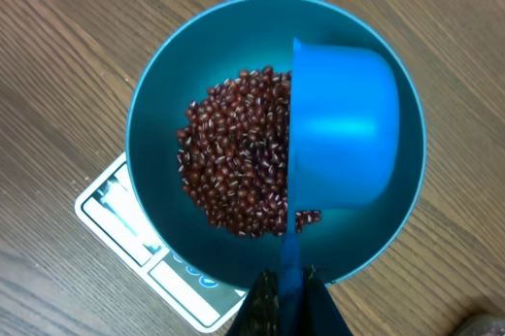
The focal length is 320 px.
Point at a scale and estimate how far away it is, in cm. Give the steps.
Position in the image: (207, 301)
Edges: (96, 179), (222, 324)
Size in pixels = √((222 − 96)² + (324 − 179)²) = 192 px
True size ≈ 15.2 cm
Depth = focal length × true size ÷ size in pixels = 320 × 15.2 ÷ 192 = 25.3 cm
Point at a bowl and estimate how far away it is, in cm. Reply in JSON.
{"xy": [237, 37], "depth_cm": 19.7}
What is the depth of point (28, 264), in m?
0.25
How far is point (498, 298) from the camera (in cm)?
30.3
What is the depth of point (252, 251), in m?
0.21
